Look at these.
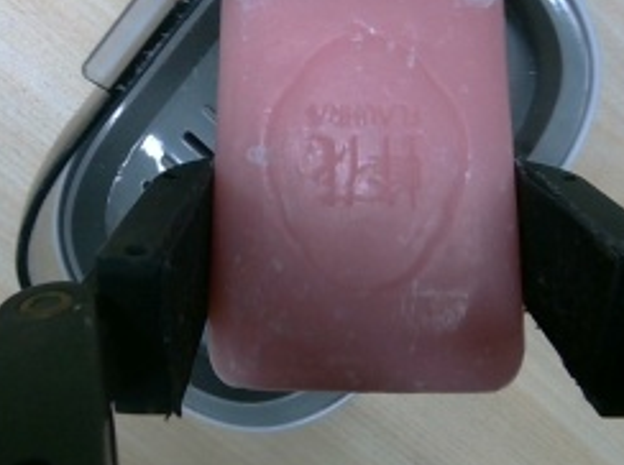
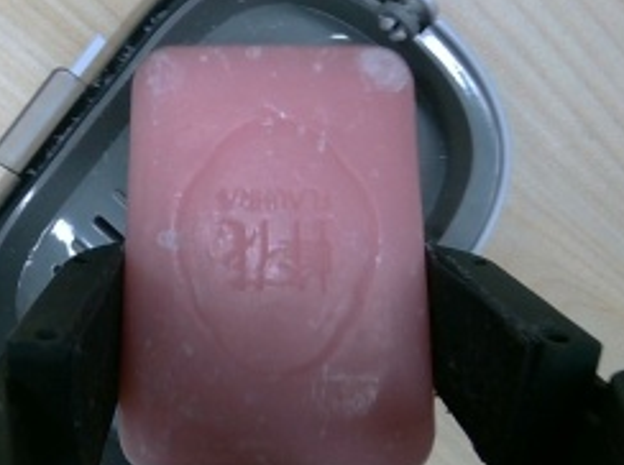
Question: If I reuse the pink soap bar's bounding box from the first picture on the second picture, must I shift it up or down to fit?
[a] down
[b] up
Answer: [a] down

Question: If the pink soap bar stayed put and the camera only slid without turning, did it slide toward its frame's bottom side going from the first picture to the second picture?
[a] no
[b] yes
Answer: [a] no

